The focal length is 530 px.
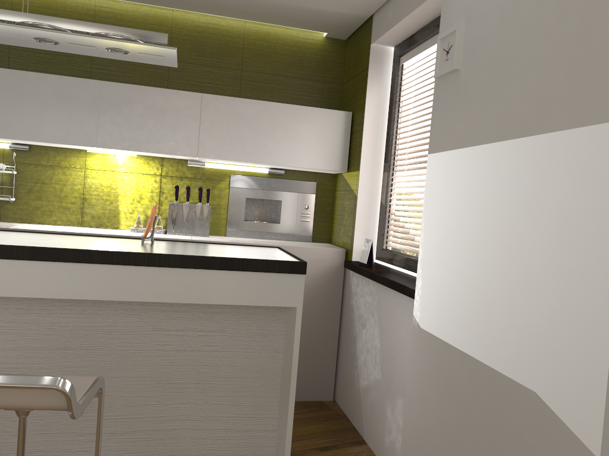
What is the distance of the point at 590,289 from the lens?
1.37 meters

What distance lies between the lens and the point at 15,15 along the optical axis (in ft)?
7.17

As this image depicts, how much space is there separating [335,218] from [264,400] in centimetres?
188

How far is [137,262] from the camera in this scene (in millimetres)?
2078

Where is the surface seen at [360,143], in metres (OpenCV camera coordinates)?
(0.38, -0.57, 3.59)

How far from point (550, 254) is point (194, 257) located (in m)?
1.30

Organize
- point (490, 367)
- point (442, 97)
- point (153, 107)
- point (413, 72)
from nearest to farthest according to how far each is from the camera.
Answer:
point (490, 367) → point (442, 97) → point (153, 107) → point (413, 72)

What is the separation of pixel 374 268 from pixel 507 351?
1.61 metres

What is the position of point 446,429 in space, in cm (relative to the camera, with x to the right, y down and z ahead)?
(54, 77, 202)

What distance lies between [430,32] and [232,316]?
195 centimetres

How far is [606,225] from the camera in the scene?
4.36 ft

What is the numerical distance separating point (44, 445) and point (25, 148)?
214 cm

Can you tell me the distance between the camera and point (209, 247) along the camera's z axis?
8.44 ft

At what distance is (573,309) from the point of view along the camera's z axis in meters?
1.42

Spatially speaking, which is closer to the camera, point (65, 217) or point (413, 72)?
point (65, 217)

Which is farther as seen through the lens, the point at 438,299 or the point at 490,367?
the point at 438,299

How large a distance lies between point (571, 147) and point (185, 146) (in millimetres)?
2594

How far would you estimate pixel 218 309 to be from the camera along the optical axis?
7.78 ft

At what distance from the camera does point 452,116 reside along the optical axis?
7.03 ft

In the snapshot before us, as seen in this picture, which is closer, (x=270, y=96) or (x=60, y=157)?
(x=60, y=157)

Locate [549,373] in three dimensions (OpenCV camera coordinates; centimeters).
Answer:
(69, 41, 149)

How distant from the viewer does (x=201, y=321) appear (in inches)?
92.8

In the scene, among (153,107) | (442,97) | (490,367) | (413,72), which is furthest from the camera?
(413,72)
